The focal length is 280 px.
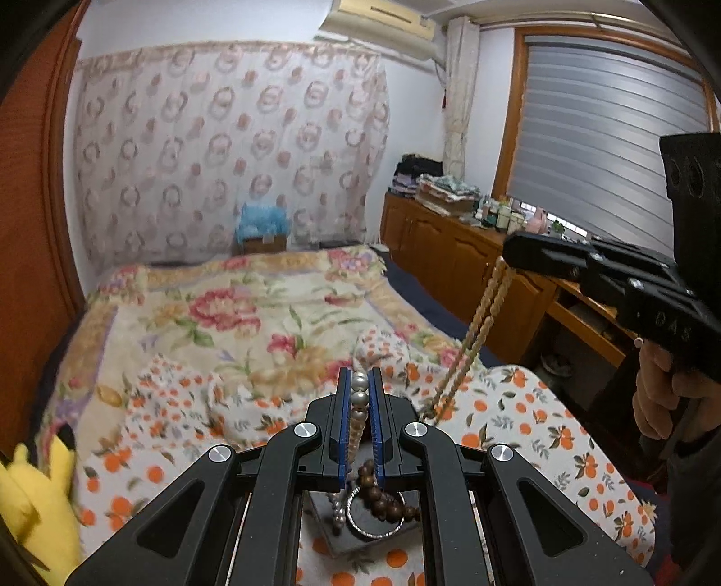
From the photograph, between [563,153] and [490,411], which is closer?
[490,411]

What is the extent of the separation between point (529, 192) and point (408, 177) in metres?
0.908

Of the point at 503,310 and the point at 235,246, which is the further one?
the point at 235,246

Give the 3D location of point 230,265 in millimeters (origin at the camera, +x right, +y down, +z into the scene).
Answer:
(-591, -187, 1162)

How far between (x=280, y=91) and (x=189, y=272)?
132.4 centimetres

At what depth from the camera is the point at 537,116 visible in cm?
124.4

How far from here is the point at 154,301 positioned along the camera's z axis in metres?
0.872

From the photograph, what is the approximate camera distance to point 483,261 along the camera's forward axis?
142.4 cm

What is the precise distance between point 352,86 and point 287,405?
2.016 meters

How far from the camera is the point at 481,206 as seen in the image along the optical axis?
1.724m

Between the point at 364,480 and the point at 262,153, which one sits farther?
the point at 262,153

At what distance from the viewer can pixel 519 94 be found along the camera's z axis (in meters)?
1.260

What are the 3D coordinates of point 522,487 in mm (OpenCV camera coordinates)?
(43, 48, 52)

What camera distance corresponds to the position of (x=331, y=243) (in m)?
2.054

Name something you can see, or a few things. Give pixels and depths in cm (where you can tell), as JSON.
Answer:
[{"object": "brown bead bracelet", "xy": [383, 496]}, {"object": "white pearl necklace", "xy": [358, 399]}, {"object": "dark grey tray", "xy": [331, 543]}, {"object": "silver bangle", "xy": [374, 537]}, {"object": "floral blanket", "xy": [253, 307], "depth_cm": 95.3}, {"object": "orange-print cloth", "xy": [532, 433], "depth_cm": 30.9}]

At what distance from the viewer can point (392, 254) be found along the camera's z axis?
223.3 cm

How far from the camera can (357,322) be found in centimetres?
95.5

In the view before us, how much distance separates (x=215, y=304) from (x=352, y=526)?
928 mm
